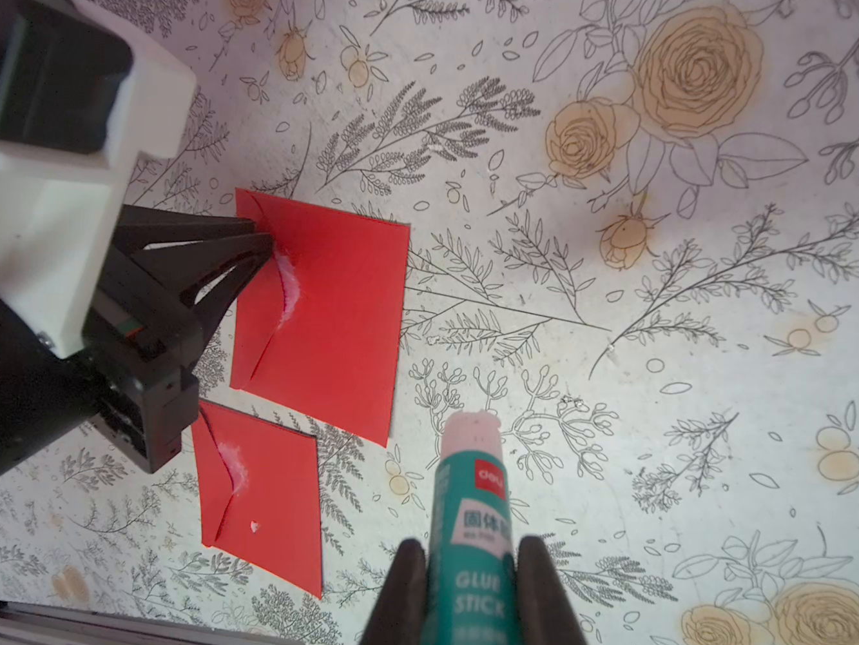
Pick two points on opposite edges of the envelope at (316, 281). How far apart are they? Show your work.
Actual span ≈ 10.7 cm
Opposite edges: (303, 413), (324, 207)
Span in pixels = √((324 - 303)² + (413 - 207)²) = 207 px
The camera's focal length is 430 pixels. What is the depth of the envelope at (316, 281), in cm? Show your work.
Depth = focal length × actual span / span in pixels = 430 × 10.7 / 207 = 22.2 cm
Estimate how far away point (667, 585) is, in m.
0.192
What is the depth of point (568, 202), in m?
0.170
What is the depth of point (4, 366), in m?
0.122
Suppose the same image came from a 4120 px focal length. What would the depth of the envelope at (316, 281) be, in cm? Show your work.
Depth = focal length × actual span / span in pixels = 4120 × 10.7 / 207 = 213.0 cm
